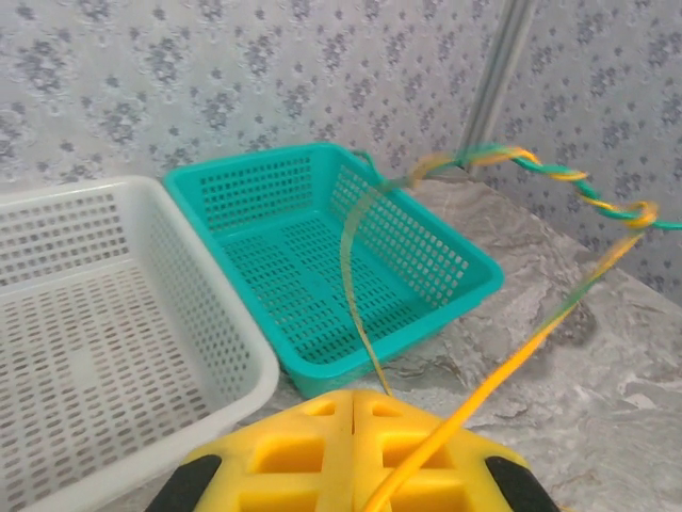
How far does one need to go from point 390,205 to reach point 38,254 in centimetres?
41.8

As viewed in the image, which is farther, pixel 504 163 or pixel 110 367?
pixel 504 163

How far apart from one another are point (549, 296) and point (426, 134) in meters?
0.386

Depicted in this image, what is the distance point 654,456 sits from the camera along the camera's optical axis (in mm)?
419

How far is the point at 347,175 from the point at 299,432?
557mm

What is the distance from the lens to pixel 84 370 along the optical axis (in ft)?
1.316

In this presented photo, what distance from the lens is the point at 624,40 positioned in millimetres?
629

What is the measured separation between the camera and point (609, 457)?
16.19 inches

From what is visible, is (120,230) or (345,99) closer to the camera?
(120,230)

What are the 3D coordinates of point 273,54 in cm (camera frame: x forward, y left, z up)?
(53.1, 9.3, 25.7)

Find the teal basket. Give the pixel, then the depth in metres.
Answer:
(321, 277), 0.551 metres

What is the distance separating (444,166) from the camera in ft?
2.829

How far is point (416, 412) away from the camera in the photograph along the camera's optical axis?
0.261 feet

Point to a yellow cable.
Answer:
(554, 321)

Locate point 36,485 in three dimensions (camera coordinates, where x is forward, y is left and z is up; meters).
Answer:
(0.325, 0.243, -0.180)

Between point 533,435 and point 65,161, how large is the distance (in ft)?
1.899

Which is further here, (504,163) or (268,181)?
(504,163)

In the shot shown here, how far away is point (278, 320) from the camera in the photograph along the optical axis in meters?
0.486

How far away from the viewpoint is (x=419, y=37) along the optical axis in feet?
2.149
